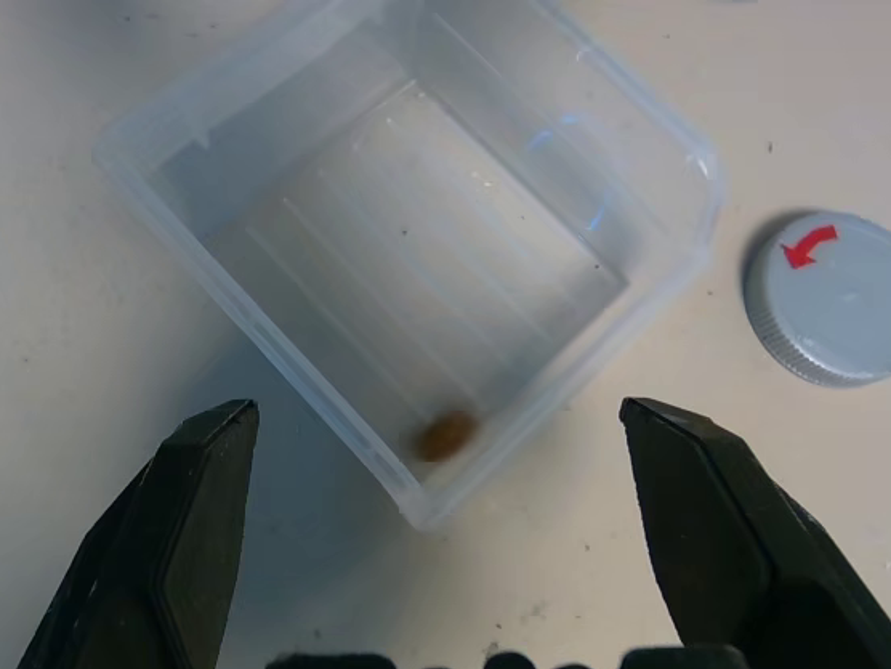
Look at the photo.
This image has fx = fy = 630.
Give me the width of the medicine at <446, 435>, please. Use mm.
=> My estimate is 10 millimeters.
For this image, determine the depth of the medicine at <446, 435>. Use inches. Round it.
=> Roughly 7 inches.
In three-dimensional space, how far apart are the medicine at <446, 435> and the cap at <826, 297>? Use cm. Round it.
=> Straight line: 11 centimeters.
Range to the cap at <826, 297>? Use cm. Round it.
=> Roughly 17 centimeters.
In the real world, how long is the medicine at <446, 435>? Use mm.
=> Looks like 19 millimeters.
